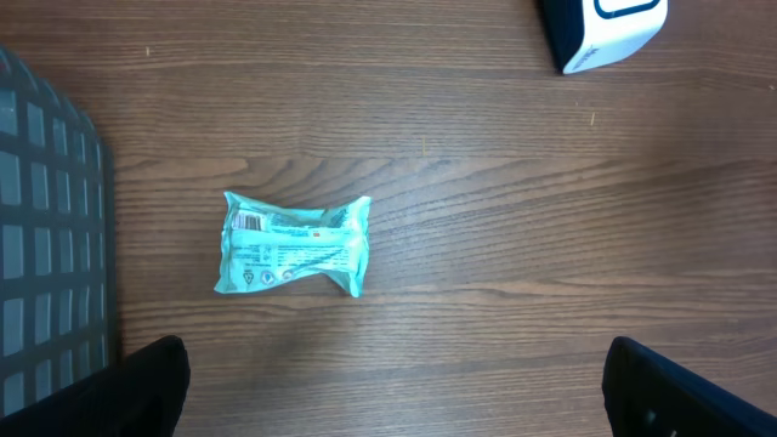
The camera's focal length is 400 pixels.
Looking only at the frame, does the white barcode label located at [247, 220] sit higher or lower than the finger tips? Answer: higher
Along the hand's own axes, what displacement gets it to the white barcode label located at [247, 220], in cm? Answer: left: 11.7 centimeters; down: 7.0 centimeters; forward: 21.7 centimeters
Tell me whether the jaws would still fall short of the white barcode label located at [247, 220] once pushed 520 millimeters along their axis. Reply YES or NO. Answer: NO
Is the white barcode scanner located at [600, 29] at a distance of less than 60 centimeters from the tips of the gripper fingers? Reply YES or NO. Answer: YES
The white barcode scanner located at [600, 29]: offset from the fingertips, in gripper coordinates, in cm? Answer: right: 18.6 centimeters; up: 7.1 centimeters; forward: 31.6 centimeters
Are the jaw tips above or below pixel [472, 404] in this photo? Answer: above
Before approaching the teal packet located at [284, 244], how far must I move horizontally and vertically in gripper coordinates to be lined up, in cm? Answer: left: 8.6 centimeters; down: 8.6 centimeters
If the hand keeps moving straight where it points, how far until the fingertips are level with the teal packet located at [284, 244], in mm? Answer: 207 millimeters
